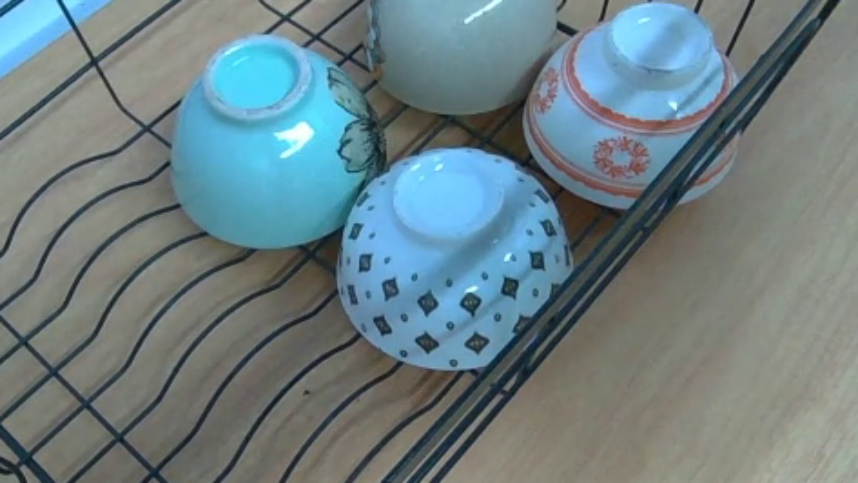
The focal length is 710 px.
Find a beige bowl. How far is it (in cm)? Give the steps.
Location: (463, 17)
Endpoints: (369, 15), (555, 15)
Apparent size = 555 − 369 = 186 px
Real size ≈ 10.4 cm
Depth = focal length × real size ÷ apparent size = 710 × 10.4 ÷ 186 = 39.7 cm
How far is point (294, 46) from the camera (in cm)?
35.0
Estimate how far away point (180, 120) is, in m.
0.37
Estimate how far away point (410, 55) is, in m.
0.39
